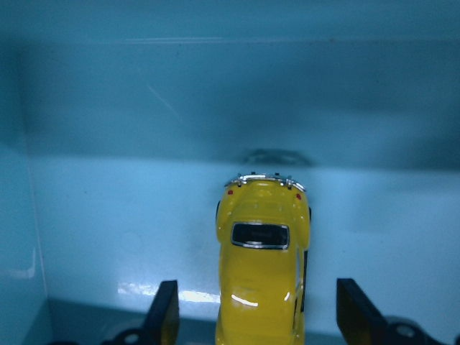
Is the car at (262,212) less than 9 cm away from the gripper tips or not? Yes
